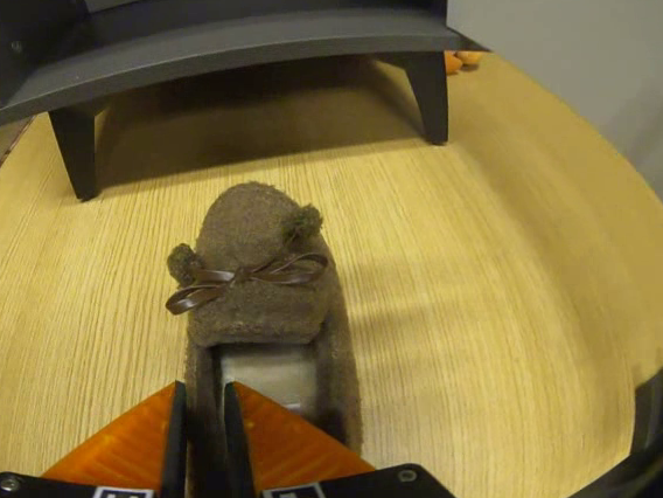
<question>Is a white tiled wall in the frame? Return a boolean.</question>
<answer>False</answer>
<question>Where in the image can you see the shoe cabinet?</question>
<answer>(200, 43)</answer>
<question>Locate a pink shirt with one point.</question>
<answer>Can't see any pink shirt.</answer>
